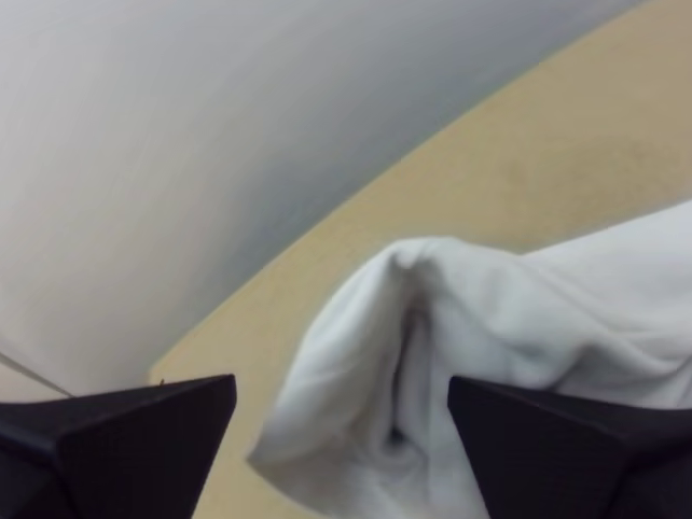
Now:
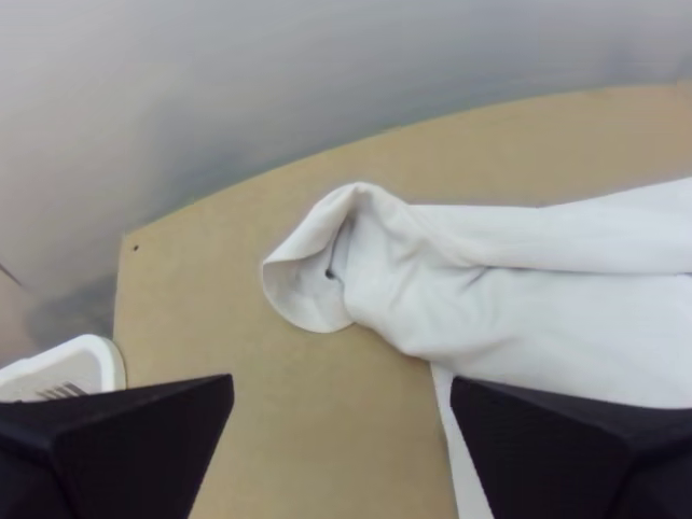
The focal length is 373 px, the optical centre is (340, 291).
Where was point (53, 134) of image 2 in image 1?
[55, 261]
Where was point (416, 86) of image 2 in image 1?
[465, 59]
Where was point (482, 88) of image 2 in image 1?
[546, 36]
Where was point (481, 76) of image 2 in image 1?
[538, 21]
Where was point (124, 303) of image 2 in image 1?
hidden
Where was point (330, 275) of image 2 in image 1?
[398, 439]
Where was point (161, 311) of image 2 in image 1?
hidden
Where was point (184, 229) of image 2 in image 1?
[205, 355]
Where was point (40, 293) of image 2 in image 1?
hidden
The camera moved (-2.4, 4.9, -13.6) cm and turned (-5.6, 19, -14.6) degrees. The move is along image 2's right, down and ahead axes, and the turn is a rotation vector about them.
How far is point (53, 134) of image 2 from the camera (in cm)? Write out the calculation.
In image 1: (55, 261)
Lens distortion: too large to triangulate
Depth by eye ≈ 34.0 cm
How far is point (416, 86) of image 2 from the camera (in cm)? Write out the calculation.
In image 1: (465, 59)
Lens distortion: too large to triangulate
Depth by eye ≈ 43.8 cm
